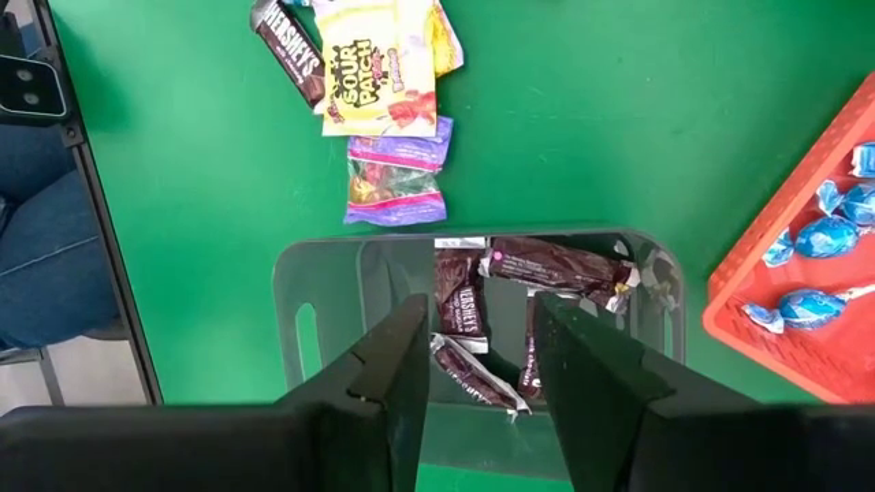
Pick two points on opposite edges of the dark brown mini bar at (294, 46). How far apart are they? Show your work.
True size: about 2.7 cm
Endpoints: (277, 60), (308, 37)
Size in pixels = sqrt((308 - 277)^2 + (60 - 37)^2) = 39 px
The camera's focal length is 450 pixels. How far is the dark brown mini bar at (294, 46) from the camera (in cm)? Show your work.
Distance = focal length * true size / size in pixels = 450 * 2.7 / 39 = 31.2 cm
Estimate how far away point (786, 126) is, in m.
0.23
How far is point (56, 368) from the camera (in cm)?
152.8
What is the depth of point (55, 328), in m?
0.60
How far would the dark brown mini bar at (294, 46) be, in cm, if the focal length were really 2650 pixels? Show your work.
Distance = focal length * true size / size in pixels = 2650 * 2.7 / 39 = 183.5 cm
